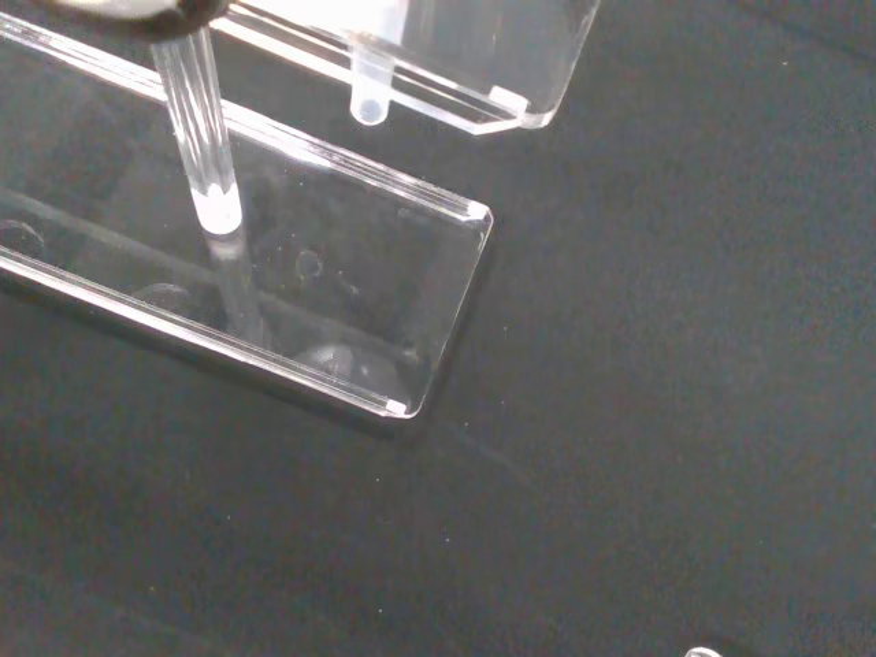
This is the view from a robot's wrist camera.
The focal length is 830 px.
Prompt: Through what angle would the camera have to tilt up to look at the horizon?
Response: 69 deg

